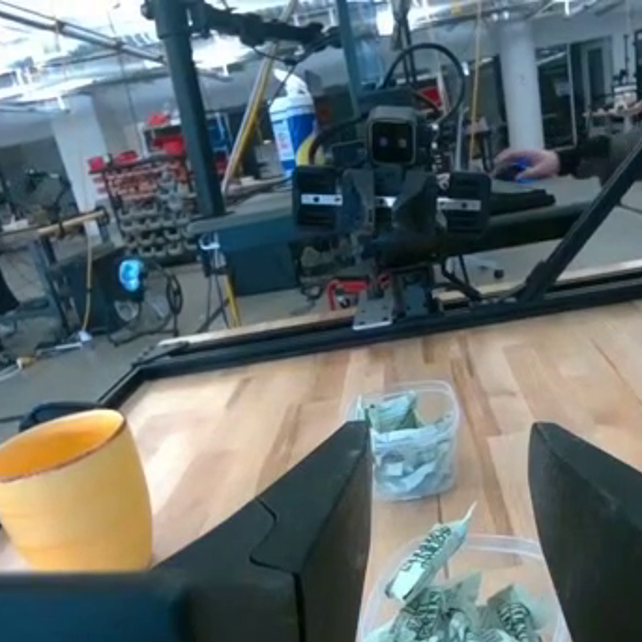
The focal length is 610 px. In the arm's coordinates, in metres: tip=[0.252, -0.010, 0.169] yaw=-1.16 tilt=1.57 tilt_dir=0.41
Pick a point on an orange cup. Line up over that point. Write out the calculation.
Orange cup: at (68, 513)
Spot straight below the gripper: below the image
Error right in the image ≈ -0.205 m
Error up in the image ≈ 0.172 m
Image right, in the arm's axes = (cos(yaw), sin(yaw)) = (cos(-1.16), sin(-1.16)) = (0.399, -0.917)
Image up, in the arm's axes = (-sin(yaw), cos(yaw)) = (0.917, 0.399)
Move = error right × image right + error up × image up = -0.205 × (0.399, -0.917) + 0.172 × (0.917, 0.399) = (0.076, 0.257) m
New position = tip + move = (0.252, -0.010) + (0.076, 0.257) = (0.328, 0.247) m
Distance to move = √(0.076² + 0.257²) = 0.268 m
Lined up to begin with (within 0.02 m)? 0.268 ≥ 0.02, so no
